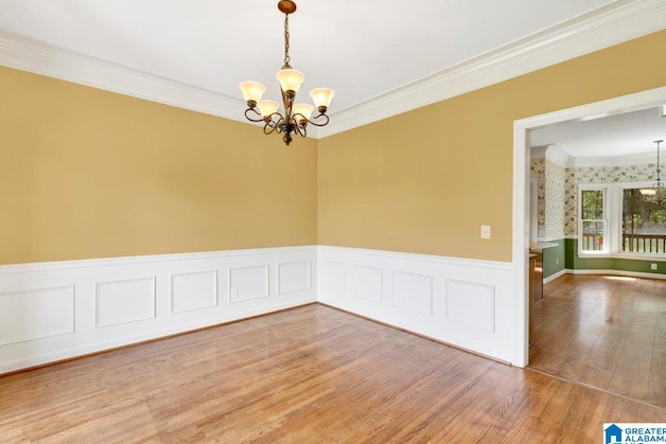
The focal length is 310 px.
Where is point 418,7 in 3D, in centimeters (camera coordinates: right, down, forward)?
(63, -157, 226)

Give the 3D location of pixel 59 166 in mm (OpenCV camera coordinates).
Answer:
(-2624, -529, 2943)

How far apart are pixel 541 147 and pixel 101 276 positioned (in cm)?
761

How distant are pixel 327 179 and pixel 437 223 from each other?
2.05m

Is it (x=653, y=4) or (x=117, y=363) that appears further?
(x=117, y=363)

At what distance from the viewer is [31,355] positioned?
2.81m

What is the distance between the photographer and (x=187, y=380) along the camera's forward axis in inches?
103

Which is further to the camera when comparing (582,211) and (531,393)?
(582,211)

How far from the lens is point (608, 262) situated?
7423 millimetres

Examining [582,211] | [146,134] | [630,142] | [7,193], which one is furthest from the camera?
[582,211]

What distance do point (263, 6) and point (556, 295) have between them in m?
6.25

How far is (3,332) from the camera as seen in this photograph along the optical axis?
2708mm

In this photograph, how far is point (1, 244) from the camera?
2695mm

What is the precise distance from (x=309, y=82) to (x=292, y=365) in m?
2.98

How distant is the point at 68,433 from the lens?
1.96 meters

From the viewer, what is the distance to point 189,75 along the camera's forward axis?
11.0ft

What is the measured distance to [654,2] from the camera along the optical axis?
213 centimetres

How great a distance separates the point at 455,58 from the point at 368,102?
1.31 m

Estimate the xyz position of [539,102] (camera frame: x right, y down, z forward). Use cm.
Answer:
(183, -106, 272)

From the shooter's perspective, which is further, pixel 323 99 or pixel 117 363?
pixel 117 363

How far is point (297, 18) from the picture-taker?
237 cm

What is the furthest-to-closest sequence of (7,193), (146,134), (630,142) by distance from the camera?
1. (630,142)
2. (146,134)
3. (7,193)

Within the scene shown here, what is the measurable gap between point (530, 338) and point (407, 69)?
327cm
